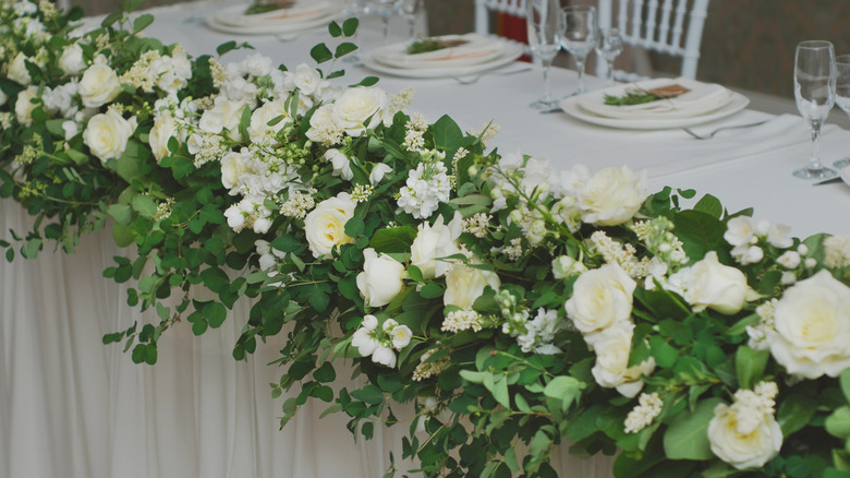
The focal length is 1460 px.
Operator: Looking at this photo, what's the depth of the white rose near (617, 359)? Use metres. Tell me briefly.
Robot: 1.53 m.
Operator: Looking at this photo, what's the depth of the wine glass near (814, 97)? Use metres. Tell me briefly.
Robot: 2.10 m.
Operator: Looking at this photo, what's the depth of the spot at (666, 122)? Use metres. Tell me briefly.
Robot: 2.40 m.
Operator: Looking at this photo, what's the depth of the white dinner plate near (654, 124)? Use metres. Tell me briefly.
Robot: 2.41 m.
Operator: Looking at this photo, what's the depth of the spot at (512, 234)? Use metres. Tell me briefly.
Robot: 1.71 m.
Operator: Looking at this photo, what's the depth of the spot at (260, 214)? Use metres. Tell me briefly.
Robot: 1.95 m.
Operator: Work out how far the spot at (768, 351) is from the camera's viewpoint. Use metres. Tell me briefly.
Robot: It's about 1.49 m away.
